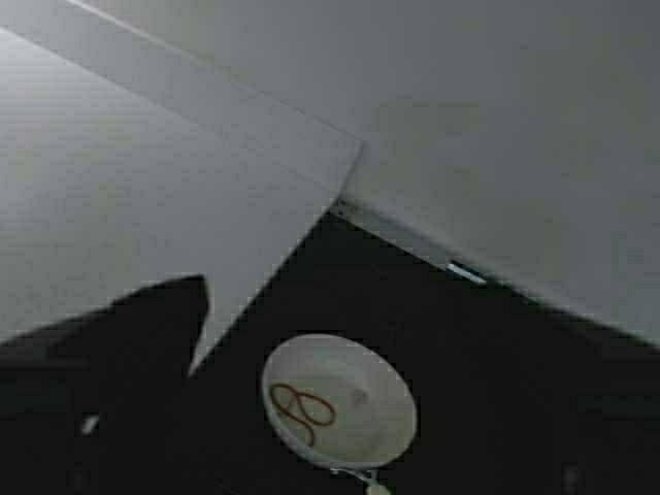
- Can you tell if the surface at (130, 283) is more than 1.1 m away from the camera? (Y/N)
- N
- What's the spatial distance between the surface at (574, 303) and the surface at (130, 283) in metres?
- Straight line: 0.617 m.
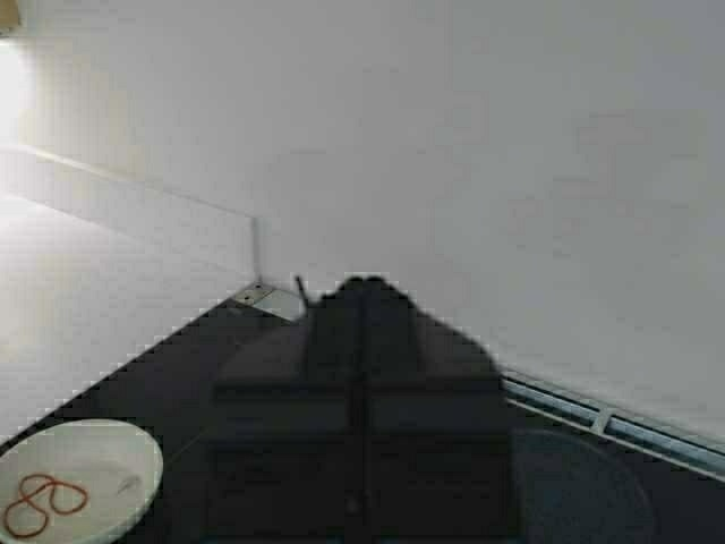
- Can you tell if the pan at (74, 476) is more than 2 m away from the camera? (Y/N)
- N
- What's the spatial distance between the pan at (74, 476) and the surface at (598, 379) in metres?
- Straight line: 0.574 m.
